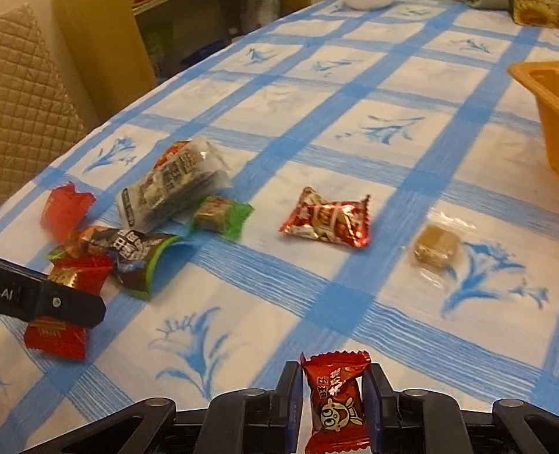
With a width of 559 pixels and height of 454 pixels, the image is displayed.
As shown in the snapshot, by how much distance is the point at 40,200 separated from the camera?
1.281 ft

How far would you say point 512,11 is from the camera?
502 mm

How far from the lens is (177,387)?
205mm

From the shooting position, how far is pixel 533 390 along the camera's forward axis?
0.523 feet

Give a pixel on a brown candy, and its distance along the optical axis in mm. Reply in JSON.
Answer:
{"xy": [435, 245], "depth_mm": 223}

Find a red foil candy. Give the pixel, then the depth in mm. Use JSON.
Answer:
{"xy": [326, 215], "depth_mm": 252}

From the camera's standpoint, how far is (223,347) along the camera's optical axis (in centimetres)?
21.7

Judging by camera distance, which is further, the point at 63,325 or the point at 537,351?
the point at 63,325

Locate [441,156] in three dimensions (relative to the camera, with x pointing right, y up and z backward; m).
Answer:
(0.113, 0.052, -0.294)

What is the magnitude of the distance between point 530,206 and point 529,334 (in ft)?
0.315

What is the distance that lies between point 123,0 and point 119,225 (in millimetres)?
718

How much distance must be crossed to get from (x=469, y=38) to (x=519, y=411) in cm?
50.5

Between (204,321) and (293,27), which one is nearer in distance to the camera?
(204,321)

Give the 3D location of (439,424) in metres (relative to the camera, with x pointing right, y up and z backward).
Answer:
(0.030, -0.038, -0.074)

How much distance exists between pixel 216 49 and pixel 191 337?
118.6 centimetres

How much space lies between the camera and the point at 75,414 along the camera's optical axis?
0.672 feet

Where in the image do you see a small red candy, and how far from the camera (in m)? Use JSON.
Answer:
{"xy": [336, 404], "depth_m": 0.122}

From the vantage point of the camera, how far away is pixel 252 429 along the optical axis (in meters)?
0.083

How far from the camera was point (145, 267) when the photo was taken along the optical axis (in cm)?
24.6

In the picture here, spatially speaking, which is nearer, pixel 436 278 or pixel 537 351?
pixel 537 351
